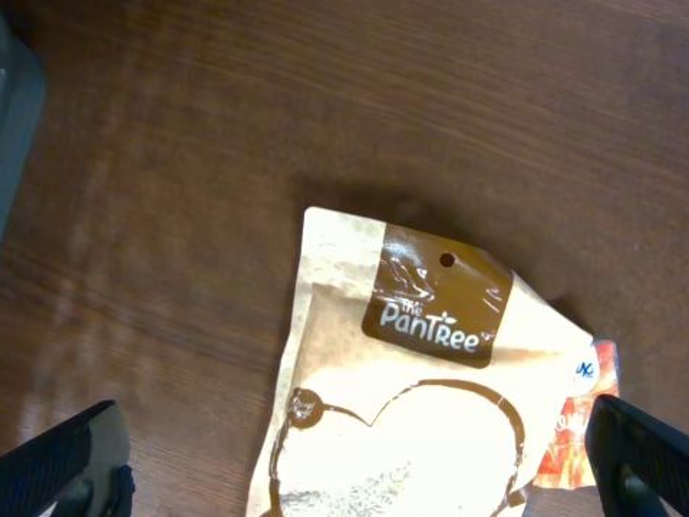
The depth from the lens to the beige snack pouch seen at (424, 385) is 0.246 m.
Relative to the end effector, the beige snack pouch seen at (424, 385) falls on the right.
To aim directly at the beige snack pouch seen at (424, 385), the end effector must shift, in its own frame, down.
